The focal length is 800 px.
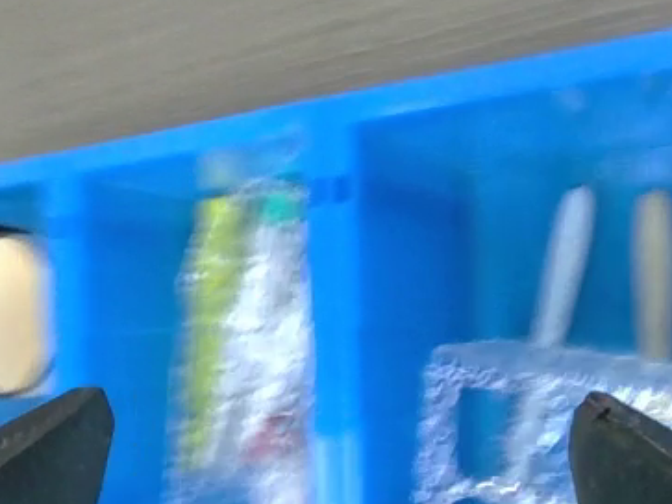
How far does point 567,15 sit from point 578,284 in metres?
0.126

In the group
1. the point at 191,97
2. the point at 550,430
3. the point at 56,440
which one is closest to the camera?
the point at 56,440

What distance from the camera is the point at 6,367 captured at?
17.00 inches

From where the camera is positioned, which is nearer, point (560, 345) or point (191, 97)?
point (560, 345)

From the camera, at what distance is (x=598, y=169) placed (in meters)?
0.359

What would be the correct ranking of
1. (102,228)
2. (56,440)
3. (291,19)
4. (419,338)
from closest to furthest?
1. (56,440)
2. (419,338)
3. (102,228)
4. (291,19)

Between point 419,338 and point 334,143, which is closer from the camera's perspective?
point 334,143

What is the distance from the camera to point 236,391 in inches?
16.47

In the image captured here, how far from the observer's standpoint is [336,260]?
1.011 feet

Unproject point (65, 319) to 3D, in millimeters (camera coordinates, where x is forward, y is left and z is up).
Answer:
(387, 130, -33)

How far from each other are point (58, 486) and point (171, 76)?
1.392 feet

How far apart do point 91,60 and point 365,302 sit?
0.343 m

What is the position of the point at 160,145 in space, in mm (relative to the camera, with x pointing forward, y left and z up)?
(363, 78, 47)

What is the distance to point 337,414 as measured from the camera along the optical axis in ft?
0.990

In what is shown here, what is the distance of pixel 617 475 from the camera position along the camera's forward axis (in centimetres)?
12.1

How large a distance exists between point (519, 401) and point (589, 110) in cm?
10.8

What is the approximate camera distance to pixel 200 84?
502 mm

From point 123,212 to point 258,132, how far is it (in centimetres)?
11.0

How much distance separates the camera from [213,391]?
16.71 inches

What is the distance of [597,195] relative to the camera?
1.188 feet

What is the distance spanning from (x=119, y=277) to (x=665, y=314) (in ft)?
0.845

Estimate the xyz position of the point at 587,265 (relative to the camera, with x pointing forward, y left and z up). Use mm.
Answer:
(364, -115, -7)

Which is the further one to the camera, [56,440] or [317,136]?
[317,136]
